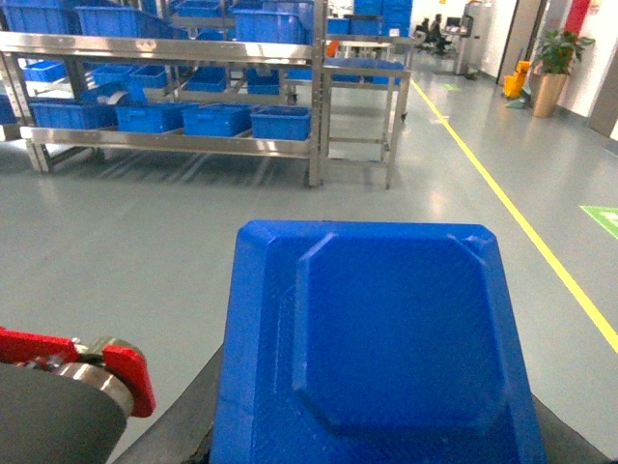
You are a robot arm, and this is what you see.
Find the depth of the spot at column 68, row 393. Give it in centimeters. 34.1 cm
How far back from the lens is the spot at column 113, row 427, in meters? 0.358 m
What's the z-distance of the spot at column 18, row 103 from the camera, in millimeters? 2519 mm
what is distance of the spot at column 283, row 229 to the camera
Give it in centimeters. 7.0 cm
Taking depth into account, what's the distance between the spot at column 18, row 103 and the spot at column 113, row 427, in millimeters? 2975 mm
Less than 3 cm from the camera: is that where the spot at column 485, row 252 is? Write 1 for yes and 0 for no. 0
